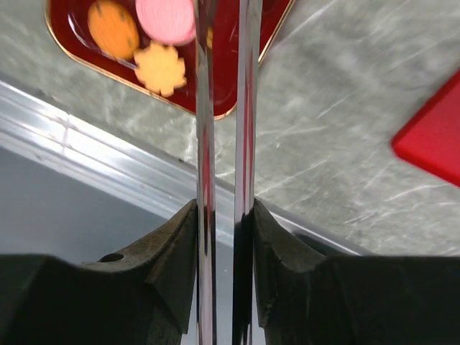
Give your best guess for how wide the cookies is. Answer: 0.043 m
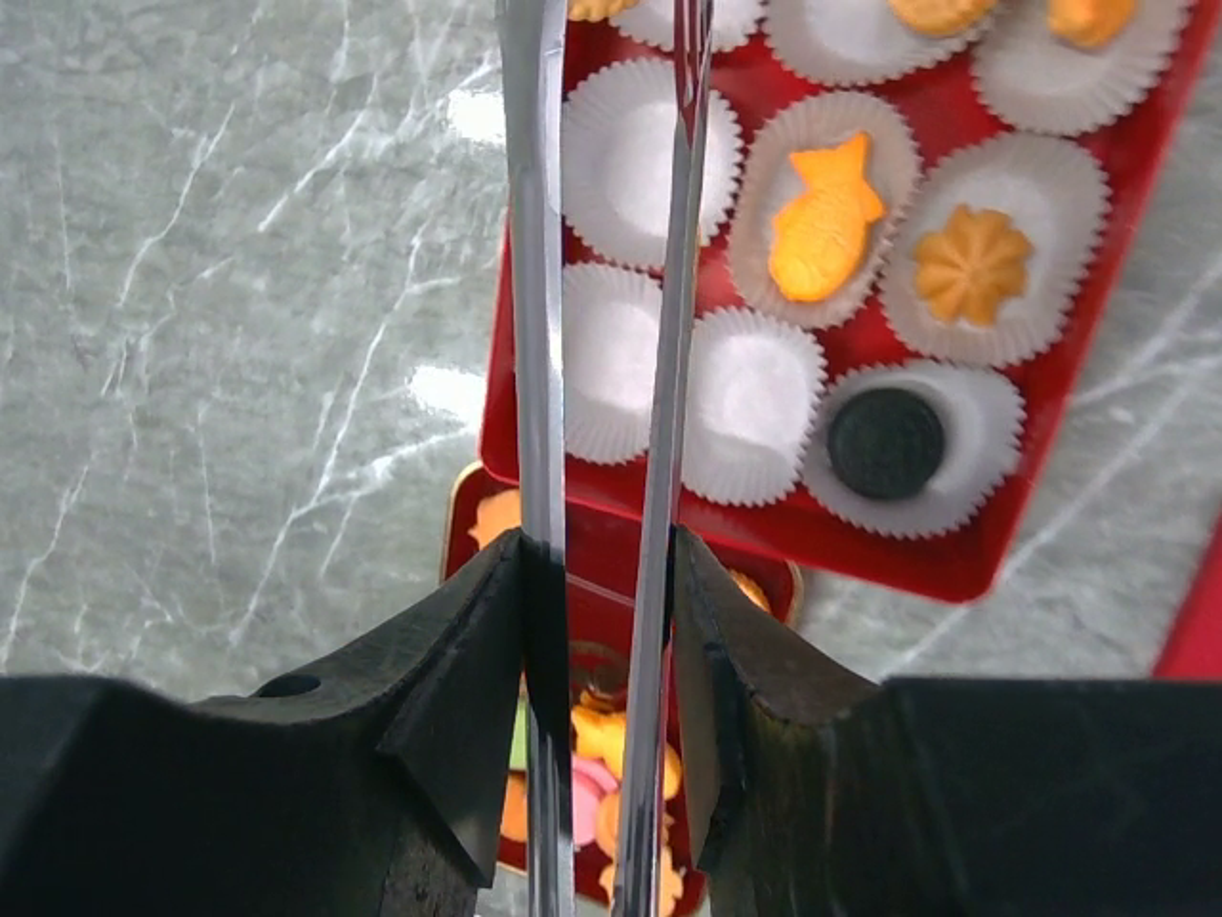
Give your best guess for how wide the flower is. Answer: 0.041 m
